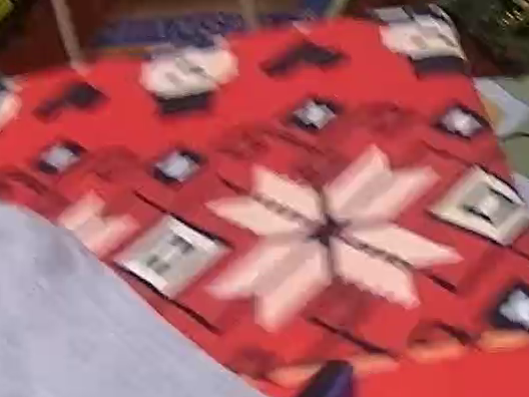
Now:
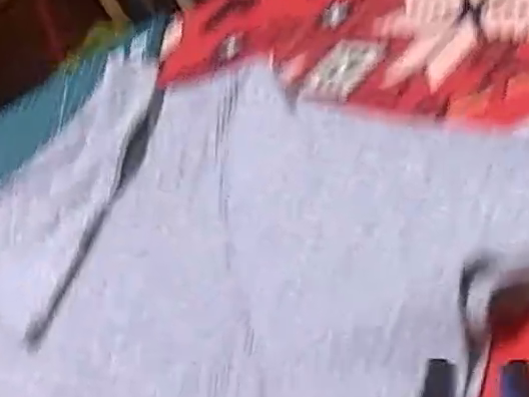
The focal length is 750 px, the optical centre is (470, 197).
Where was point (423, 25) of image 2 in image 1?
[271, 229]
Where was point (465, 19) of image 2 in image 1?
[318, 241]
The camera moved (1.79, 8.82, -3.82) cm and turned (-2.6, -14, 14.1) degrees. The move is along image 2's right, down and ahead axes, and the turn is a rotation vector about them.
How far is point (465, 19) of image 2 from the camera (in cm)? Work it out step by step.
Same point in image 1: (318, 241)
Lens distortion: small
With the camera's turn undone = (318, 241) rotated by (2.6, 14, -14.1) degrees = (512, 219)
Disparity in y = 219 - 19 = 200 px
Pixels from centre = 219 - 197 = 22 px
Depth = (focal length · move down - pixels from centre · move ahead) / disparity = (750 · 8.82 - 22 · (-3.82)) / 200 = (6615 - (-84.04)) / 200 = 6699.04 / 200 = 33.5 cm
